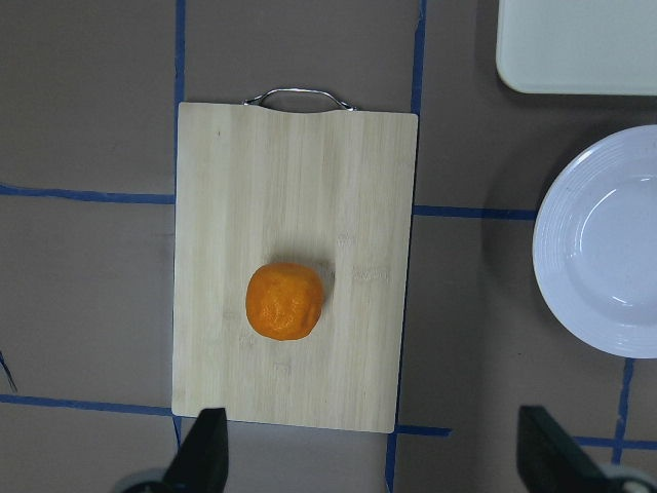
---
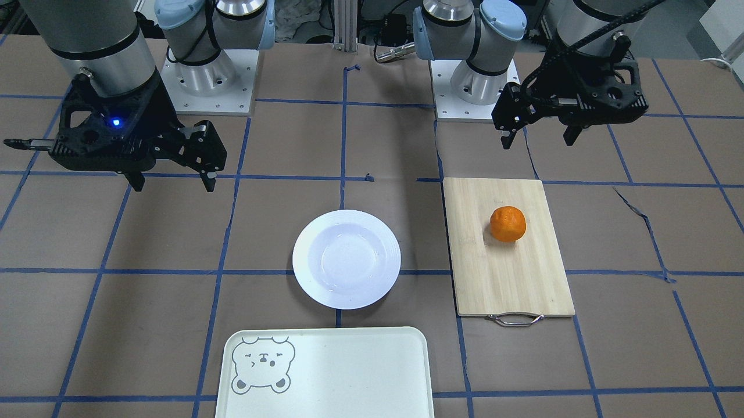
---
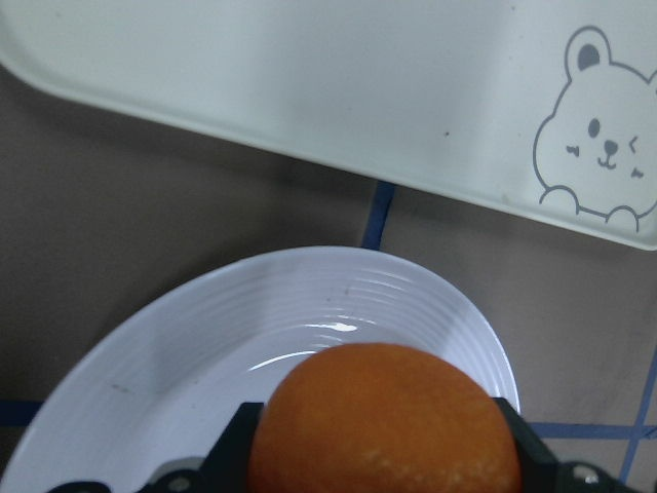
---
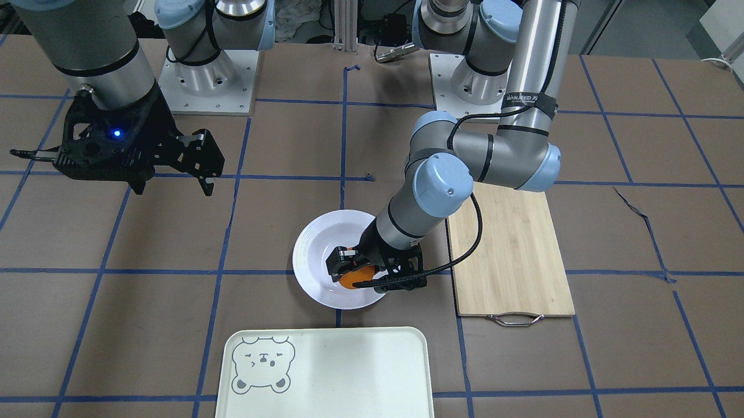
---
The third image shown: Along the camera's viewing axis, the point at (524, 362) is 26.1 centimetres out.
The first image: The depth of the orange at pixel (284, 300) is 43.5 centimetres.
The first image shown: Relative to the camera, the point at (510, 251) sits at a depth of 48.6 centimetres.
